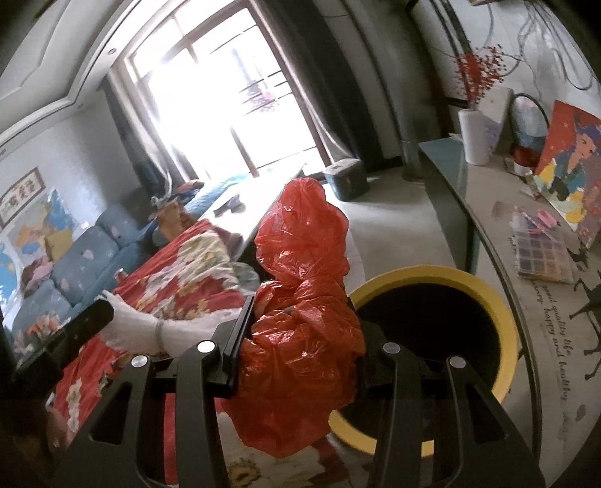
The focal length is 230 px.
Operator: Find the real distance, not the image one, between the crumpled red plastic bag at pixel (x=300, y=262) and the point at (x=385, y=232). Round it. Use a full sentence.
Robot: The direct distance between the crumpled red plastic bag at pixel (x=300, y=262) and the point at (x=385, y=232) works out to 121 cm.
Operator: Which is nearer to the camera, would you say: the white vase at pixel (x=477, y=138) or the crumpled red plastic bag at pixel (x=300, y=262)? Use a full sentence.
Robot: Of the white vase at pixel (x=477, y=138) and the crumpled red plastic bag at pixel (x=300, y=262), nearest the camera position is the crumpled red plastic bag.
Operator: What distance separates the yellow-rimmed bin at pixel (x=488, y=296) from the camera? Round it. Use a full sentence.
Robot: From the look of it, the yellow-rimmed bin at pixel (x=488, y=296) is 22 cm from the camera.
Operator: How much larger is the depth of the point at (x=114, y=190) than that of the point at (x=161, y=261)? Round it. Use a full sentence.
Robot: In this image, the point at (x=114, y=190) is behind the point at (x=161, y=261) by roughly 174 cm.
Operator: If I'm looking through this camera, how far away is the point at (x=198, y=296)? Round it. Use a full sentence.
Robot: The z-distance from the camera to the point at (x=198, y=296) is 36 cm.
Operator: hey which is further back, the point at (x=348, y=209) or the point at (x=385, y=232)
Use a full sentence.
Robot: Depth comparison of the point at (x=348, y=209) and the point at (x=385, y=232): the farther is the point at (x=348, y=209).
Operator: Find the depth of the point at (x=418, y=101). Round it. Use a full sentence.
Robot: The point at (x=418, y=101) lies at roughly 114 cm from the camera.
